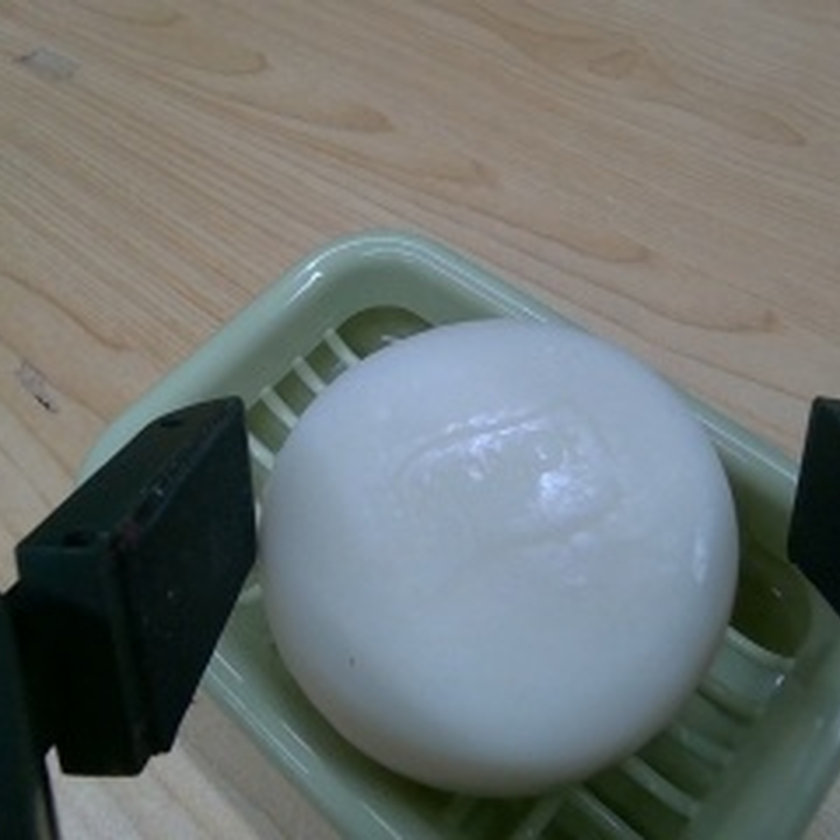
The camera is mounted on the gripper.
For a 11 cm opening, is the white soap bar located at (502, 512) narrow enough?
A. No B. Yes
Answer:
B.
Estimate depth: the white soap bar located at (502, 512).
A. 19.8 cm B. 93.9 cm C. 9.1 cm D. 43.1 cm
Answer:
C.
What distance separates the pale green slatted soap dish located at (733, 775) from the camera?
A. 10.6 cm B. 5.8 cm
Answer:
A.
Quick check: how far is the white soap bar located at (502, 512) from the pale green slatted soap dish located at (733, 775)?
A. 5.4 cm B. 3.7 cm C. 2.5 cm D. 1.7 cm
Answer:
A.
